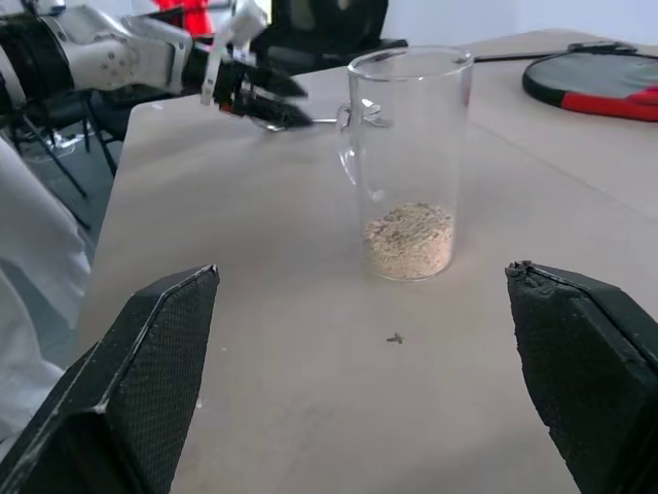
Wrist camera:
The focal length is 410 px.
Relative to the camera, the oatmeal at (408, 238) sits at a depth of 24 centimetres.
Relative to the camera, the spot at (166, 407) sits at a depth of 7 centimetres.
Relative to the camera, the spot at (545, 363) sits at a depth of 8 centimetres.
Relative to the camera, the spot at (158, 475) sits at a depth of 7 centimetres.
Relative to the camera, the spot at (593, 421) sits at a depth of 7 centimetres.
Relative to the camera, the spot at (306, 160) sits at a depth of 39 centimetres.
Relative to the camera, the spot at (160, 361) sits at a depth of 7 centimetres.
